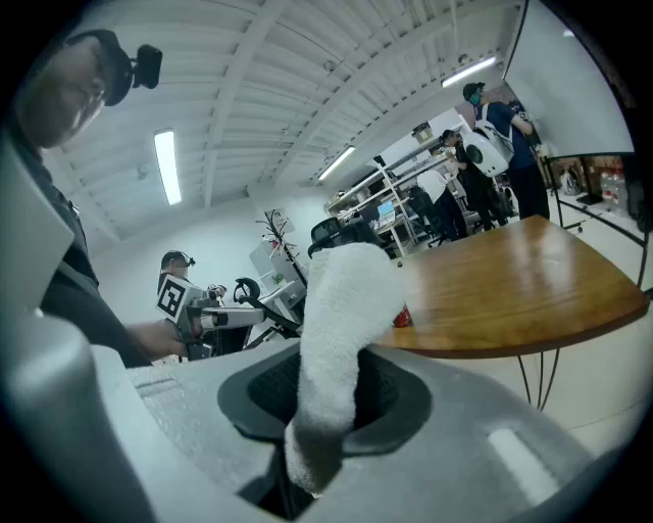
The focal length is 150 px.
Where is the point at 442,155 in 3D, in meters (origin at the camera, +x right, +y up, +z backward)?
(2.224, 2.092, -2.234)

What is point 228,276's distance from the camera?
2.356 metres

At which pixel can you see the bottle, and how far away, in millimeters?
(402, 317), 344 millimeters

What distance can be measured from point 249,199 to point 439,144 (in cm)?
414.8

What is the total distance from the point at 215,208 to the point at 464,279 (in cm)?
353.9

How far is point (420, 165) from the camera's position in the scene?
279.5 centimetres

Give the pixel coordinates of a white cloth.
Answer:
[342,328]

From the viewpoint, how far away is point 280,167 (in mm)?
2919

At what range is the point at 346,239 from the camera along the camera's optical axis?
1370 millimetres

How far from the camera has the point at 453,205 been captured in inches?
73.13

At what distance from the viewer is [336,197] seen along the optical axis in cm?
400.1

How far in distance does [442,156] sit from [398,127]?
1366 mm

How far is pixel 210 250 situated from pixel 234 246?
0.422 meters

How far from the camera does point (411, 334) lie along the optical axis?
1.035 ft

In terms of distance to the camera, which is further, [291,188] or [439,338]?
[291,188]

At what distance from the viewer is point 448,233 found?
2.046 metres

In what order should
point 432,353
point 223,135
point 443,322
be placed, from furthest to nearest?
1. point 223,135
2. point 443,322
3. point 432,353

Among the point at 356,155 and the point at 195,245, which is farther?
the point at 356,155

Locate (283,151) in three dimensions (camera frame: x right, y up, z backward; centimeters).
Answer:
(-88.2, 217.2, -256.3)
